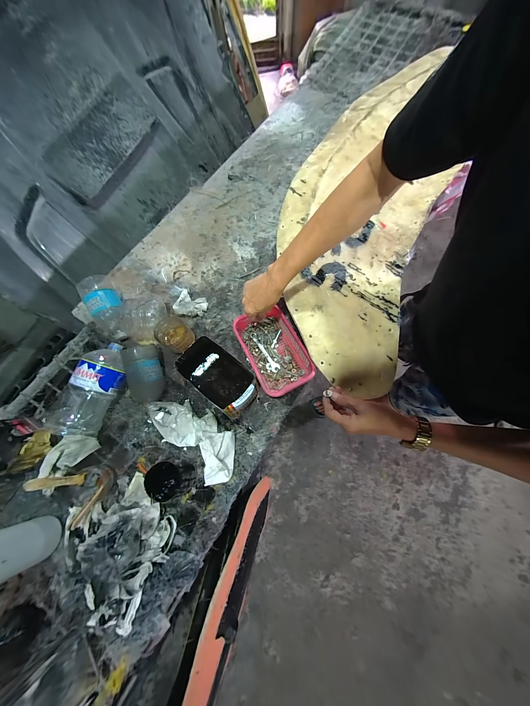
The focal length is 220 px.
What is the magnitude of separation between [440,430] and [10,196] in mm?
1483

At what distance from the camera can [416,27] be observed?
35.60 inches

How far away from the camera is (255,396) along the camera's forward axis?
1.811 ft

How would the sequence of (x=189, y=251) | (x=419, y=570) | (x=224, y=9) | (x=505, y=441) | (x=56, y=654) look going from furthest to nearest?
1. (x=224, y=9)
2. (x=419, y=570)
3. (x=189, y=251)
4. (x=56, y=654)
5. (x=505, y=441)

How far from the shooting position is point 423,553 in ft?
3.632

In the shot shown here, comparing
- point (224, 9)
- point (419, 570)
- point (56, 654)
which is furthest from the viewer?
point (224, 9)

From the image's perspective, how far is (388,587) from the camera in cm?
105.9

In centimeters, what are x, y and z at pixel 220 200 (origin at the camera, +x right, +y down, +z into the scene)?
(-15.1, -52.0, 76.2)

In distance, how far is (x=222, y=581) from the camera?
784 mm

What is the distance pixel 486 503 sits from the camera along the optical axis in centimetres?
113.4

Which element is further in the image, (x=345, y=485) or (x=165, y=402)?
(x=345, y=485)

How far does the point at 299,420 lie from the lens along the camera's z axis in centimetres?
124.1

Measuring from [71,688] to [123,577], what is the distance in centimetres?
19.7

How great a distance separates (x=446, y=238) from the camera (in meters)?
1.619

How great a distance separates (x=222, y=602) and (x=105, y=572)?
1.915 ft

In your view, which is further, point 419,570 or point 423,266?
point 423,266

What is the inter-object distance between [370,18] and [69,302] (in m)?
1.777

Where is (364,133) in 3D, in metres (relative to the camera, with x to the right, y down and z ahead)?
(0.283, -0.624, 0.637)

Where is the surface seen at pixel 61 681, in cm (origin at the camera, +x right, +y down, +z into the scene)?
(-36.5, 59.2, 40.3)

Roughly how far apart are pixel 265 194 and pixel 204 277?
1.208ft

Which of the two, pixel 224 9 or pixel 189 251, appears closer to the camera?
pixel 189 251

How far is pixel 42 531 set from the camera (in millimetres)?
456

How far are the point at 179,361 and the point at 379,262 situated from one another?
53.3cm
